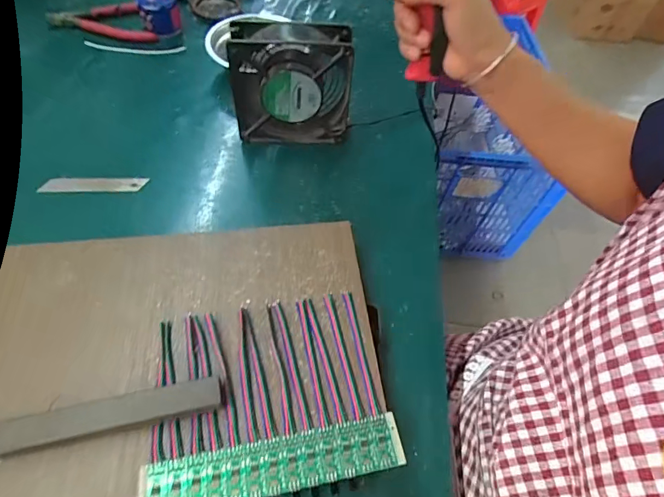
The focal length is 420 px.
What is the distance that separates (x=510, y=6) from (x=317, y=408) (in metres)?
1.502

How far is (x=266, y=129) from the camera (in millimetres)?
475

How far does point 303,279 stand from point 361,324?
0.060m

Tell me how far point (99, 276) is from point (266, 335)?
5.69 inches

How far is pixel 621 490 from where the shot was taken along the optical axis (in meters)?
0.195

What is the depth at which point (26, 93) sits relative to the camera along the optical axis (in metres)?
0.540

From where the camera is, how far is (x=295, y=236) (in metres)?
0.372

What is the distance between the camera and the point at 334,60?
410 mm

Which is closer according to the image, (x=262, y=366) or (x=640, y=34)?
(x=262, y=366)

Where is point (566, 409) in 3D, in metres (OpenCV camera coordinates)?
(0.139, 0.095, 0.251)

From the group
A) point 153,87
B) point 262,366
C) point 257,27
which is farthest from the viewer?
point 153,87

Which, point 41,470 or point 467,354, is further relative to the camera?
point 467,354

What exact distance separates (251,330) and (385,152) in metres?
0.275

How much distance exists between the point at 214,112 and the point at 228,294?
273 mm

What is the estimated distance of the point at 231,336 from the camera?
0.318 metres

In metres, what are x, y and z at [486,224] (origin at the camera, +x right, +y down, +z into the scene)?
(0.420, -0.065, 1.154)

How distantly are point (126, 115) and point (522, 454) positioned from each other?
508mm

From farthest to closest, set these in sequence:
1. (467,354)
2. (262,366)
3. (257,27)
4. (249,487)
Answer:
1. (467,354)
2. (257,27)
3. (262,366)
4. (249,487)

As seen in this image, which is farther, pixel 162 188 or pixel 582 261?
pixel 582 261

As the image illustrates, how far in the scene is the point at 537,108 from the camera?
40.7cm

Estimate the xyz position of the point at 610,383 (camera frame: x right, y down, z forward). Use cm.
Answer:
(14.1, 6.8, 21.5)

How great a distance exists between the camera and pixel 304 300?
13.26 inches

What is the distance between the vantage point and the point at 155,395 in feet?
0.908
